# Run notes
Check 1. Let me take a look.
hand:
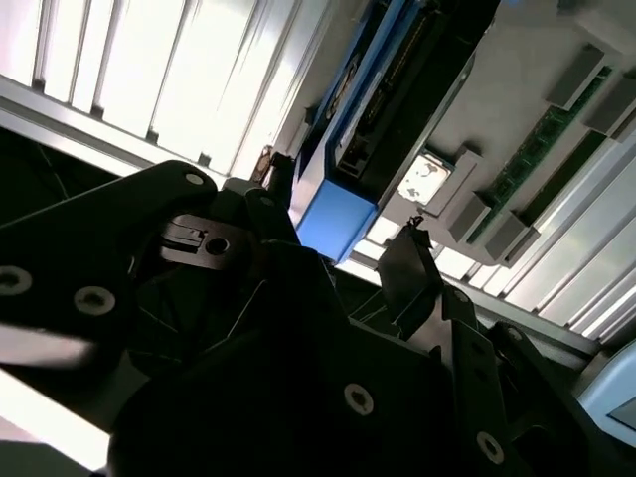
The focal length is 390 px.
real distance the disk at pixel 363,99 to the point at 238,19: 16 centimeters
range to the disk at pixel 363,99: 14 centimeters
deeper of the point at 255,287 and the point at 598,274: the point at 598,274
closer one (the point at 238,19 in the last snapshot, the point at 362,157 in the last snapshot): the point at 362,157 in the last snapshot
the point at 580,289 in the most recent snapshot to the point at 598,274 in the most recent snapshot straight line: 2 centimeters
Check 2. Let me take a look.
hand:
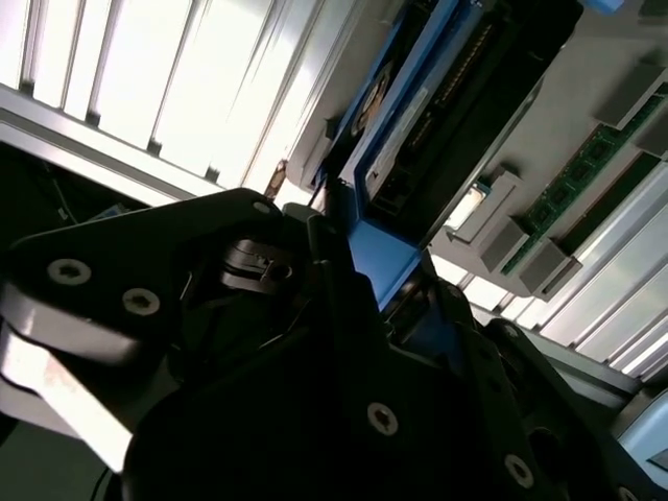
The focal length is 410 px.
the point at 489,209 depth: 27 centimeters
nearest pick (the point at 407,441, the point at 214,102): the point at 407,441
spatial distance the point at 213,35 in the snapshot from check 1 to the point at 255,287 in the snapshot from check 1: 22 centimeters
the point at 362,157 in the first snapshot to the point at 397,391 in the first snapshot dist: 8 centimeters
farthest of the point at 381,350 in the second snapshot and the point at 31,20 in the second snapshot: the point at 31,20 in the second snapshot
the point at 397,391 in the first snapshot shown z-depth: 8 centimeters
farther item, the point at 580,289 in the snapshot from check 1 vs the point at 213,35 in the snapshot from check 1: the point at 580,289 in the snapshot from check 1
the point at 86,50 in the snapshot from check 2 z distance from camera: 24 centimeters
